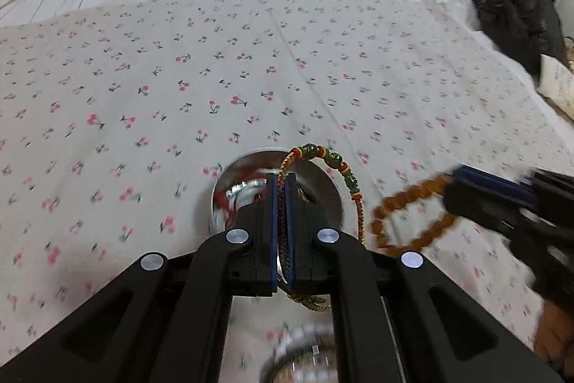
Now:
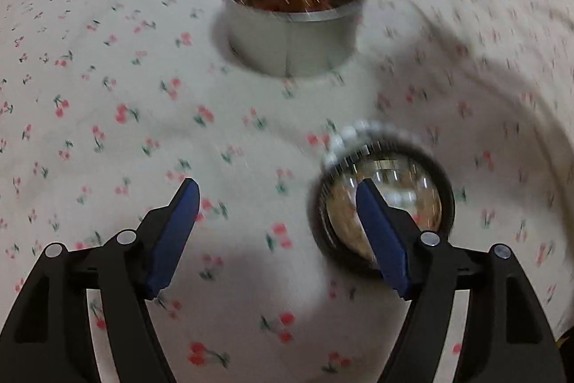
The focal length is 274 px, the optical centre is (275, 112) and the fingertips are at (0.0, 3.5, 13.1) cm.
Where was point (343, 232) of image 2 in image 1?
out of view
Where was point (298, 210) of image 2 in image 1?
[253, 381]
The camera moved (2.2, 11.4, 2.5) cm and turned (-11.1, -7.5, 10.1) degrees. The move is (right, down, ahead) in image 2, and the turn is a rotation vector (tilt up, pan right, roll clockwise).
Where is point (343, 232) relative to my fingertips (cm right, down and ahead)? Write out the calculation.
In image 1: out of view, so can't triangulate
Estimated depth ≈ 12.1 cm
Right of the camera ≈ 3.3 cm
Down from the camera ≈ 5.8 cm
From the fingertips = (right, down, depth) − fingertips = (3.3, 5.8, 12.1) − (0.0, 3.5, 13.1) = (3.3, 2.3, -1.0) cm
Is that point where the fingertips would close? no
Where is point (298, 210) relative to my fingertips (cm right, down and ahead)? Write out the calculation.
In image 1: (253, 381)
Lens distortion: too large to triangulate
Estimated depth ≈ 13.3 cm
Right of the camera ≈ 1.2 cm
Down from the camera ≈ 5.0 cm
From the fingertips = (right, down, depth) − fingertips = (1.2, 5.0, 13.3) − (0.0, 3.5, 13.1) = (1.2, 1.5, 0.2) cm
Is that point where the fingertips would close? maybe
